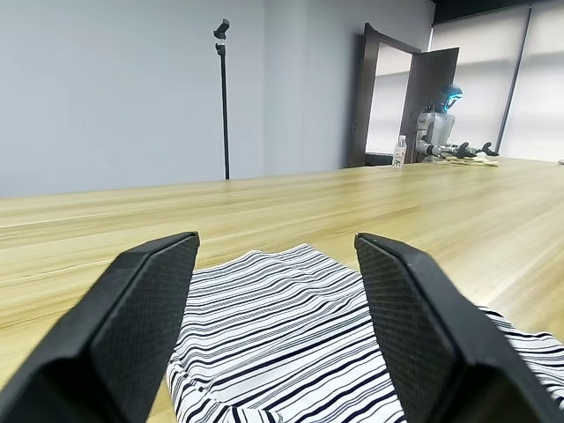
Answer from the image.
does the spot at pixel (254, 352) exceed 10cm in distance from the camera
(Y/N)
Y
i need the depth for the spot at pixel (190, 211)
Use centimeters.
The spot at pixel (190, 211) sits about 62.3cm away.
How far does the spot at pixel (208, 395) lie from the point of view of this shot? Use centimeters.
It's about 20.7cm away.
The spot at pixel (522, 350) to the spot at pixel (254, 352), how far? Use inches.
It's about 10.2in.
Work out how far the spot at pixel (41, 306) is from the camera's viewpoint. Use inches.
11.6in from the camera.
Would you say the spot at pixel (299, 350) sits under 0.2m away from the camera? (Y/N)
N
